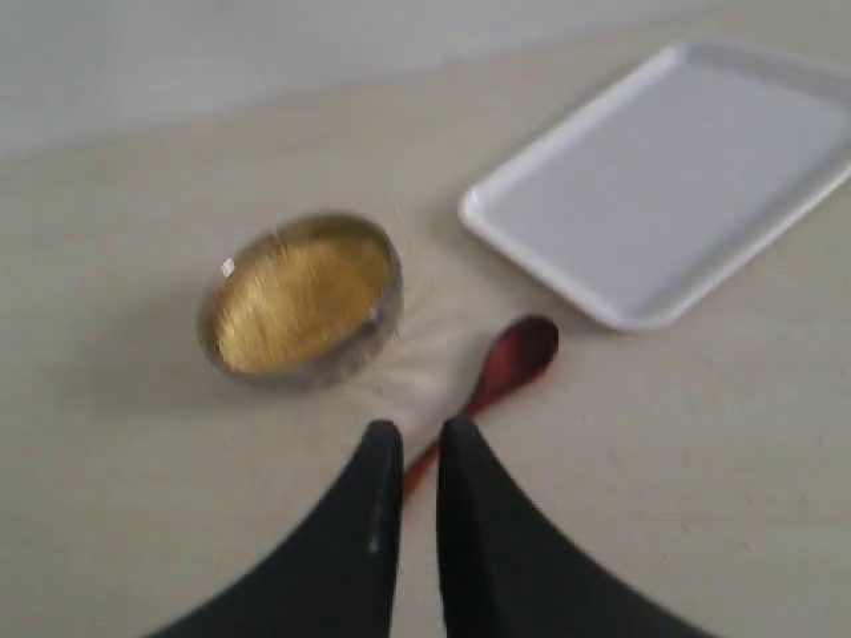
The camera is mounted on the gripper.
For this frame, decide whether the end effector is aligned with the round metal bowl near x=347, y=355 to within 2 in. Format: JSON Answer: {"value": false}
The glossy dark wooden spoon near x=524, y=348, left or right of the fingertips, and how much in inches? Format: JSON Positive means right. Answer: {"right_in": 2.5}
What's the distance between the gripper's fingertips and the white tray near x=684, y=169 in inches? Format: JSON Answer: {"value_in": 15.9}
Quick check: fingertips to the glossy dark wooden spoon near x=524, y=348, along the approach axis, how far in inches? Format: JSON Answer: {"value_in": 10.0}
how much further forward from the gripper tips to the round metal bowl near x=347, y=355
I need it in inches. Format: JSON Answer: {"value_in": 9.6}
